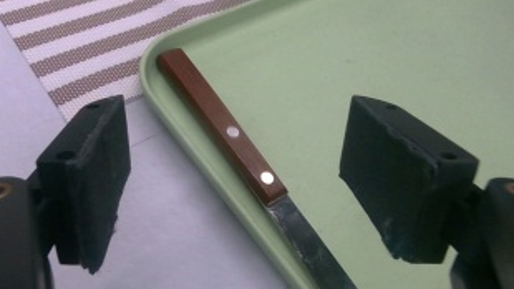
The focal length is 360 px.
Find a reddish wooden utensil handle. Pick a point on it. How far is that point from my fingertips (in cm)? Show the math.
Where the fingertips would meet: at (229, 140), depth ≈ 10.8 cm
Reddish wooden utensil handle: at (176, 65), depth ≈ 19.2 cm
Forward = object depth − fingertip depth = 19.2 − 10.8 = 8.4 cm
Right of the fingertips ≈ -2.5 cm
Down from the fingertips ≈ -4.4 cm
Straight-line distance = √(forward² + right² + down²) = √(8.4² + (-2.5)² + (-4.4)²) = 9.8 cm
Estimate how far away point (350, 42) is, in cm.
22.9
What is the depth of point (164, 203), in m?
0.161
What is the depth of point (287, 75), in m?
0.208
